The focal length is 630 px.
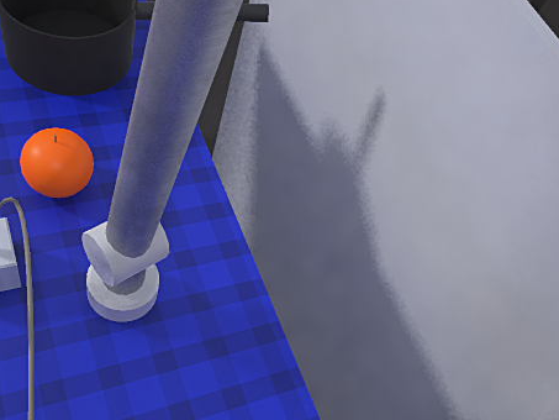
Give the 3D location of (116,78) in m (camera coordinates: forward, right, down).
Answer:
(0.836, -0.216, -0.174)

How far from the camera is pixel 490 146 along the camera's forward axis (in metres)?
0.749

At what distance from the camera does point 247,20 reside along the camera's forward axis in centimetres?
81.7

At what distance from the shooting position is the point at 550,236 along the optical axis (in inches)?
27.13

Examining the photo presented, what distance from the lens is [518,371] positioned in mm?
767

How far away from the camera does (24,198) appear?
0.710 metres

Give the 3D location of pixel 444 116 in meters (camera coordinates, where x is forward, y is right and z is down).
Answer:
(0.813, 0.210, -0.118)

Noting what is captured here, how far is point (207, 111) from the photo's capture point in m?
1.907

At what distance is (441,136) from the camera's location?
826 millimetres

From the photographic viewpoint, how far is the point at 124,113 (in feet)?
2.685

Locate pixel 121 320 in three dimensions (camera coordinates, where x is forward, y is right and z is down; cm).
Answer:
(64.6, -16.5, 11.5)

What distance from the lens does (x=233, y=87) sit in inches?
57.02
